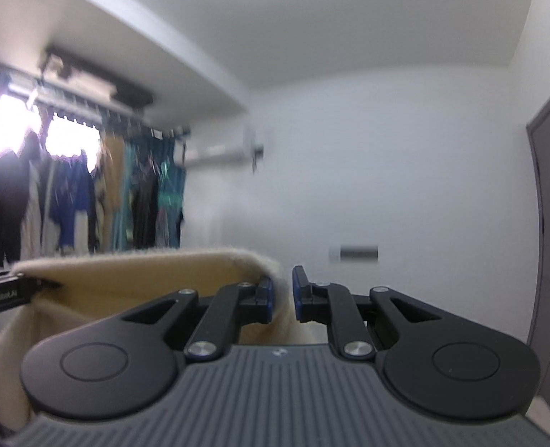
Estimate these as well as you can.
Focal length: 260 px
What is the depth value of the point at (x=338, y=315)?
0.08 meters
Can you tell how far the point at (x=233, y=12) is from the camera?
1.21 meters
Could you estimate how far the point at (x=503, y=231) is from the camera?
1.19 meters
How much distance lies between the point at (x=503, y=231) and the point at (x=147, y=162), point to point?
2.43 meters
In this picture, how far from the camera is the point at (x=147, y=162)?
1.71 meters
Which object has the greater depth, the point at (x=160, y=19) or the point at (x=285, y=180)?
the point at (x=285, y=180)
